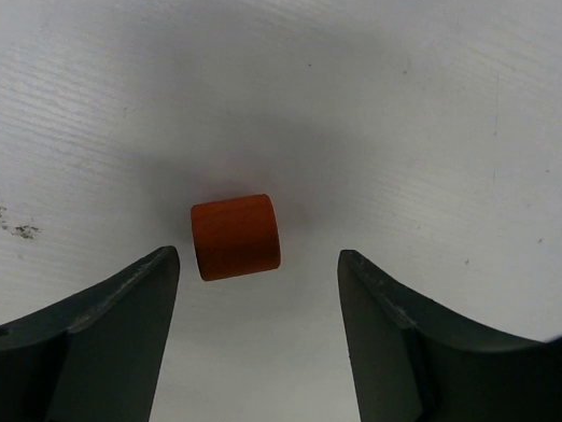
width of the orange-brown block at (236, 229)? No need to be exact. 3 cm
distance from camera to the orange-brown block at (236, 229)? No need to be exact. 15 cm
